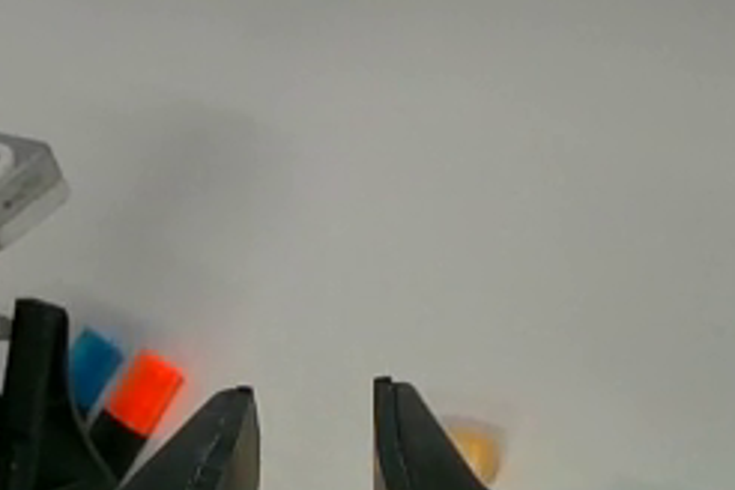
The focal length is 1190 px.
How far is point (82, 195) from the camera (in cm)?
62.5
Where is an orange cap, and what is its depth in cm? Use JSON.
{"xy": [153, 380], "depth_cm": 53.1}
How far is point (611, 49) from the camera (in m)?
0.50
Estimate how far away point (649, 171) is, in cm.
46.8
